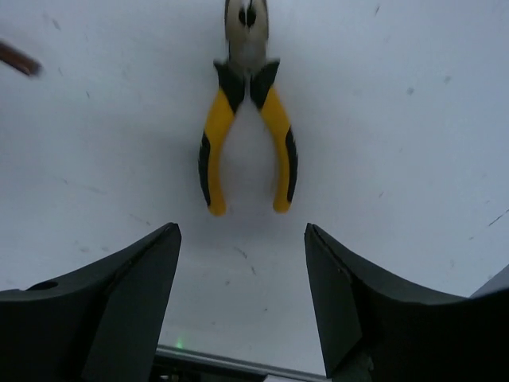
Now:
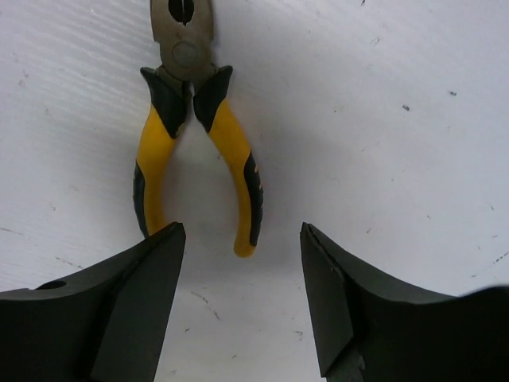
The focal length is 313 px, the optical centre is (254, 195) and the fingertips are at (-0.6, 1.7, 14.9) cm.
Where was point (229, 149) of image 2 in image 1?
[274, 123]
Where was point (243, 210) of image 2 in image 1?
[283, 173]
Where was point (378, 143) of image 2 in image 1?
[387, 119]
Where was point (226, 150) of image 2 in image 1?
[271, 124]
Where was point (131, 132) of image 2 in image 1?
[200, 109]
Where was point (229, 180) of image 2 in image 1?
[272, 148]
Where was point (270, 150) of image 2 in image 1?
[304, 122]
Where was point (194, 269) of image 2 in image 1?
[238, 226]
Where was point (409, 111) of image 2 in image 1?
[412, 94]
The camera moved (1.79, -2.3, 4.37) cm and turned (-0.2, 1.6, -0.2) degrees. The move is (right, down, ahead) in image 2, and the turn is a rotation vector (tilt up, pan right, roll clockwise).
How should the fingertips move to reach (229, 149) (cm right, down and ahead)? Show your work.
Match in image 1: (274, 123)
Lens distortion: small
Corrected for the turn = (274, 123) rotated by (0.2, -1.6, 0.2) degrees = (266, 122)
Disparity in x = 266 - 229 = 37 px
Pixels from centre = 266 - 254 = 12 px
Depth = (focal length * move right - pixels from centre * move ahead) / disparity = (313 * 1.79 - 12 * 4.37) / 37 = (560.27 - 52.44) / 37 = 507.83 / 37 = 13.7 cm
Right of the camera = (x - centre x) * depth / focal length = (229 - 254) * 13.7 / 313 = -1.1 cm
Down from the camera = (y - centre y) * depth / focal length = (149 - 195) * 13.7 / 313 = -2.0 cm
From the fingertips = (right, down, depth) - fingertips = (-1.1, -2.0, 13.7) - (-0.6, 1.7, 14.9) = (-0.5, -3.7, -1.2) cm
Would closing now pinch that exact spot? no
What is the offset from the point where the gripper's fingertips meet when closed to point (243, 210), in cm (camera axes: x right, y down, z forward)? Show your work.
Match in image 1: (283, 173)
Lens distortion: small
Corrected for the turn = (283, 173) rotated by (0.2, -1.6, 0.2) degrees = (274, 172)
Disparity in y = 172 - 210 = -38 px
Pixels from centre = 172 - 195 = -23 px
Depth = (focal length * move down - pixels from centre * move ahead) / disparity = (313 * (-2.3) - (-23) * 4.37) / (-38) = (-719.9 - (-100.51)) / (-38) = -619.39 / (-38) = 16.3 cm
Right of the camera = (x - centre x) * depth / focal length = (243 - 254) * 16.3 / 313 = -0.6 cm
Down from the camera = (y - centre y) * depth / focal length = (210 - 195) * 16.3 / 313 = 0.8 cm
From the fingertips = (right, down, depth) - fingertips = (-0.6, 0.8, 16.3) - (-0.6, 1.7, 14.9) = (0.0, -0.9, 1.4) cm
Would closing now pinch that exact spot? no
